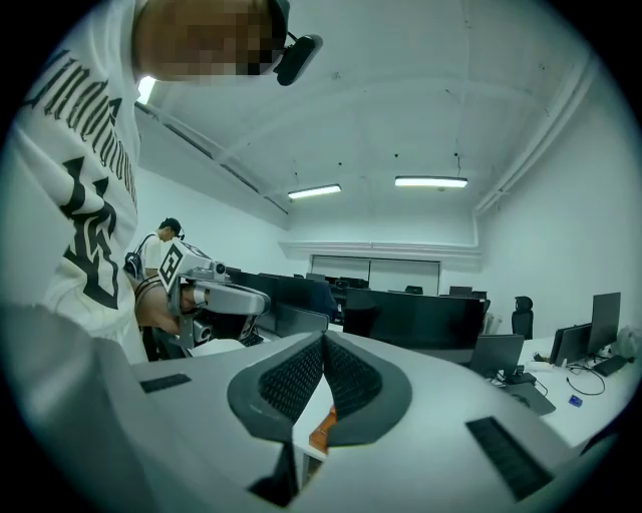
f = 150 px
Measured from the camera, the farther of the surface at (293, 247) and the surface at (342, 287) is the surface at (293, 247).
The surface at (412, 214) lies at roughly 3.43 meters from the camera.
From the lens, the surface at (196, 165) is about 2.29 meters away.
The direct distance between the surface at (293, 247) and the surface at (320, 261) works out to 0.97 meters.
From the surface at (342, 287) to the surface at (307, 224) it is 2.38 meters.
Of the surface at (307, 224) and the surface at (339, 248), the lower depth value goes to the surface at (339, 248).
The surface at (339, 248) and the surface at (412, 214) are 2.08 meters apart.
